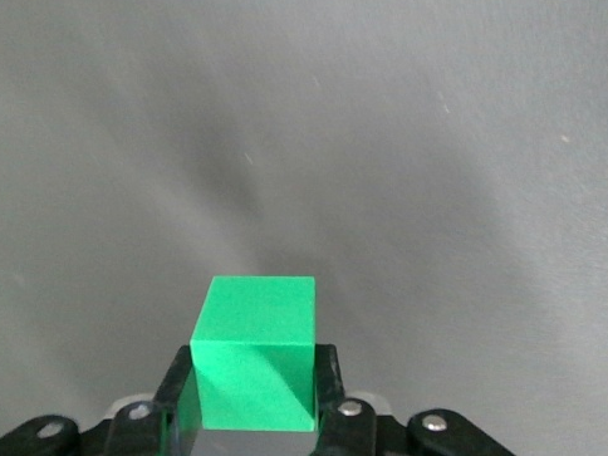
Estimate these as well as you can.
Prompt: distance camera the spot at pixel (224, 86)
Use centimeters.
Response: Estimated at 20.8 centimeters.

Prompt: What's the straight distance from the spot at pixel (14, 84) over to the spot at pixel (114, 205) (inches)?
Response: Just about 2.9 inches.

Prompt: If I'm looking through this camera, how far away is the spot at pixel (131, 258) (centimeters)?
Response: Around 25.0 centimeters.

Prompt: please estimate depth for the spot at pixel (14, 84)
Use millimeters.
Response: Roughly 223 millimeters from the viewpoint.

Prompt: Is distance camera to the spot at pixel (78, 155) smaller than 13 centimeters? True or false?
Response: false

